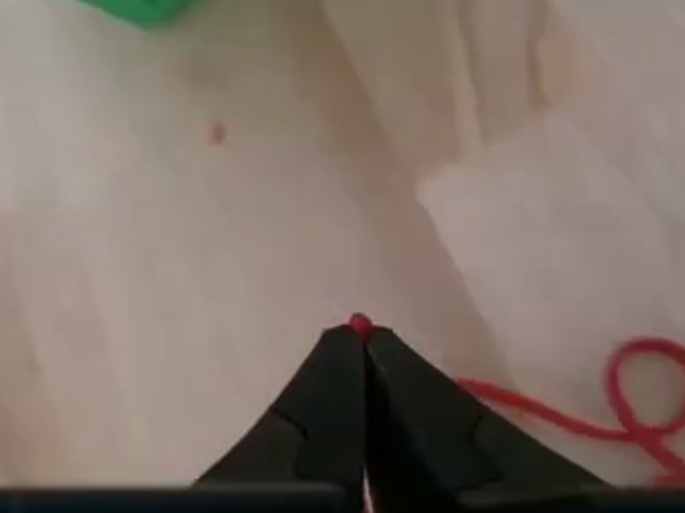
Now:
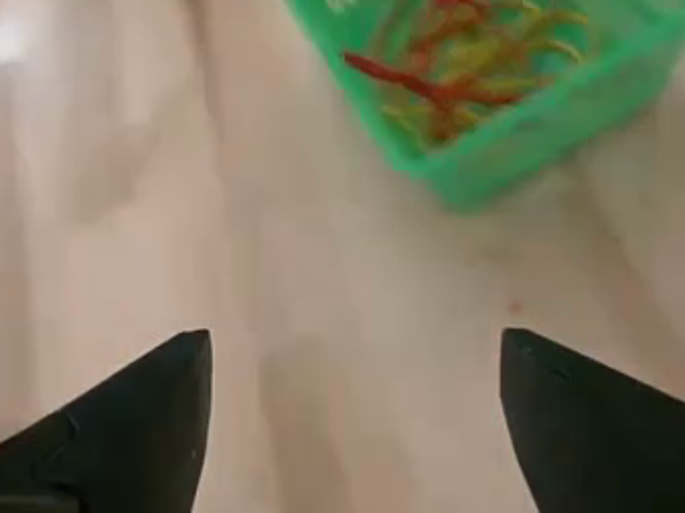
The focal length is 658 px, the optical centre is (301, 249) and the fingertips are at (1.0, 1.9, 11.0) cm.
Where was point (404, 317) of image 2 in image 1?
[102, 165]
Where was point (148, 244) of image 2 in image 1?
out of view
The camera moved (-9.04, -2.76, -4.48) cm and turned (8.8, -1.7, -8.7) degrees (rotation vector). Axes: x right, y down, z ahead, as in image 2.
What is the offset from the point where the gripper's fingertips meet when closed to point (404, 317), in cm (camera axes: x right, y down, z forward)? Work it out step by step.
Match in image 1: (102, 165)
Lens distortion: small
Corrected for the turn = (102, 165) rotated by (-8.8, 1.7, 8.7) degrees = (132, 239)
Parallax in x = 132 - 404 = -272 px
Pixels from centre = 132 - 301 = -169 px
Depth = (focal length * move right - pixels from centre * move ahead) / parallax = (658 * (-9.04) - (-169) * (-4.48)) / (-272) = (-5948.32 - 757.12) / (-272) = -6705.44 / (-272) = 24.7 cm
Right of the camera = (x - centre x) * depth / focal length = (404 - 301) * 24.7 / 658 = 3.9 cm
Down from the camera = (y - centre y) * depth / focal length = (317 - 249) * 24.7 / 658 = 2.6 cm
Offset = (right, down, depth) - fingertips = (3.9, 2.6, 24.7) - (1.0, 1.9, 11.0) = (2.9, 0.7, 13.7) cm
Between the fingers? no
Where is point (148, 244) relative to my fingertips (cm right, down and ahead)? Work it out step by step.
Match in image 1: out of view, so can't triangulate
Depth by eye ~ 31.2 cm
Right of the camera = (x - centre x) * depth / focal length = (148 - 301) * 31.2 / 658 = -7.3 cm
Down from the camera = (y - centre y) * depth / focal length = (244 - 249) * 31.2 / 658 = -0.2 cm
Offset = (right, down, depth) - fingertips = (-7.3, -0.2, 31.2) - (1.0, 1.9, 11.0) = (-8.3, -2.1, 20.2) cm
Between the fingers? no
